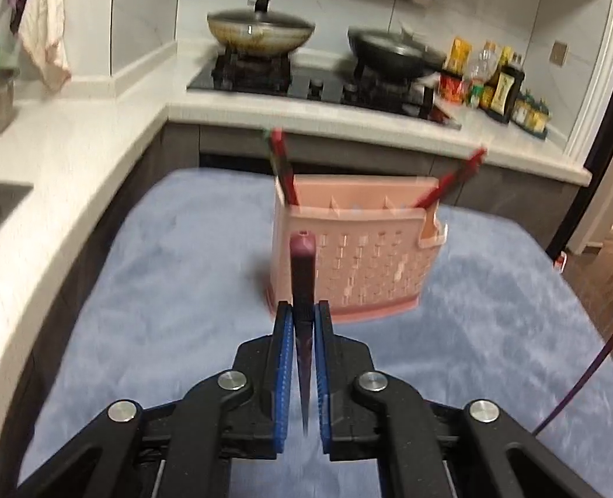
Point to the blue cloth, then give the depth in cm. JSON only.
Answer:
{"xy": [185, 294], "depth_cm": 39.8}

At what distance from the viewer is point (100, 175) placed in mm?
463

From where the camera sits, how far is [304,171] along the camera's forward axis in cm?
88.3

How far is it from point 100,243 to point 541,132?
1.417 m

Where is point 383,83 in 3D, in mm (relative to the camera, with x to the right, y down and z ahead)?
(242, -513, 1019)

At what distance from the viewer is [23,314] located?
0.880 ft

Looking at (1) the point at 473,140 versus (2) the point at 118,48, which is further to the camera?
(1) the point at 473,140

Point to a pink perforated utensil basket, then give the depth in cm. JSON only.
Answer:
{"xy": [355, 262], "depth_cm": 35.7}

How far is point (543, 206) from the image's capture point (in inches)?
40.17

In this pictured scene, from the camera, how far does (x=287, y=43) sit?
0.863 m

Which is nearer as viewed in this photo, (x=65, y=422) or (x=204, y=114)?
(x=65, y=422)

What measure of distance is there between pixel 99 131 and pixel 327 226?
0.518 meters

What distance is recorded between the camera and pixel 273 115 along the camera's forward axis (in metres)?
0.768

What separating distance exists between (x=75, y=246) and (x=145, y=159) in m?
0.322

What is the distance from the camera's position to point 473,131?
95.8cm

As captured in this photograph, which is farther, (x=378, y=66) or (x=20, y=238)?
(x=378, y=66)

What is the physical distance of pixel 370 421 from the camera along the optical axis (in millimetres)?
70

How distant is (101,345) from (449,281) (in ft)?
1.453

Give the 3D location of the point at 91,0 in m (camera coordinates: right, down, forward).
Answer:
(-0.474, -0.531, 0.539)

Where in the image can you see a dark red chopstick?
(302, 271)
